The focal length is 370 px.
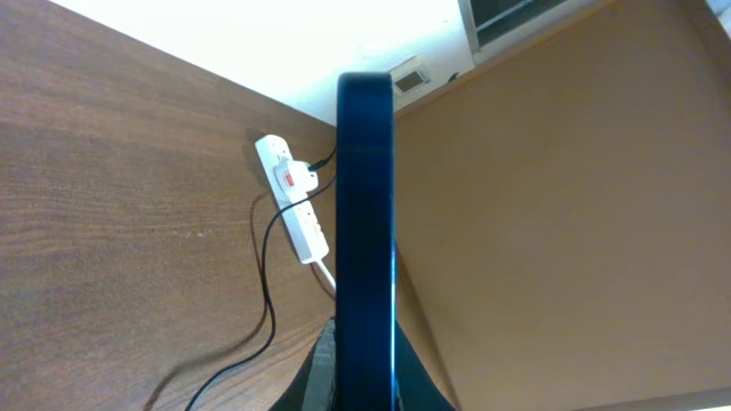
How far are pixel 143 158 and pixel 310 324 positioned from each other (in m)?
0.29

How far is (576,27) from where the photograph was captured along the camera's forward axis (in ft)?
2.72

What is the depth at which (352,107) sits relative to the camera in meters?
0.07

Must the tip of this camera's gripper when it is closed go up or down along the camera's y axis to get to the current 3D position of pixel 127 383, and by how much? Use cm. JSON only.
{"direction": "down", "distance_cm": 10.2}

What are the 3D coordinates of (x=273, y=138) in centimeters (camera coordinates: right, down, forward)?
(-14.3, -10.5, 57.3)

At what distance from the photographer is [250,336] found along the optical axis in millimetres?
411

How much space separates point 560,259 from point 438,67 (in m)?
0.51

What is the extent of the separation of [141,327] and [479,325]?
78.4 centimetres

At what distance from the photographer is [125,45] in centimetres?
41.5

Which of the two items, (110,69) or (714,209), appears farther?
(714,209)

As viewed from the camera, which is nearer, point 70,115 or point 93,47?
point 70,115

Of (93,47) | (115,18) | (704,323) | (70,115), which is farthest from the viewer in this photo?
(704,323)

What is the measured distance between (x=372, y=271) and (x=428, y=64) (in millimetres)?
812

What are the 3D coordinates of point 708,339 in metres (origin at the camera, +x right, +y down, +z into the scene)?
(0.677, 0.263, 0.727)

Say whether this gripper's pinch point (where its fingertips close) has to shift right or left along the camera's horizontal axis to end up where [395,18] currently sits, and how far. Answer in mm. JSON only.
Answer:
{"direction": "right", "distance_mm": 49}

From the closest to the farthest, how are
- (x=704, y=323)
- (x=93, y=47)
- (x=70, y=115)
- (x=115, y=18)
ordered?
(x=70, y=115) → (x=93, y=47) → (x=115, y=18) → (x=704, y=323)

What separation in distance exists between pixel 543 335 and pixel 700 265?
1.107 feet

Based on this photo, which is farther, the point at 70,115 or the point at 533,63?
the point at 533,63

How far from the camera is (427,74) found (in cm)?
84.6

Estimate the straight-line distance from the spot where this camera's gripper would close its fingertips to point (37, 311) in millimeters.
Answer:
276

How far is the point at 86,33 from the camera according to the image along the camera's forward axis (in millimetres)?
376

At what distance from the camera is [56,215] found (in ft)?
0.94

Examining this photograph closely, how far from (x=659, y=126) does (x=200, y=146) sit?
882 millimetres

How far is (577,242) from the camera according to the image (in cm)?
82.2

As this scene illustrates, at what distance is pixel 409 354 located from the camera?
0.07 metres

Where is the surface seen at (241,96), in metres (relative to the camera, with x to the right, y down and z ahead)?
(-0.199, -0.175, 0.589)

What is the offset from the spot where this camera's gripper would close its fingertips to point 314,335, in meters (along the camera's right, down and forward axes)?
(-0.071, 0.144, 0.417)
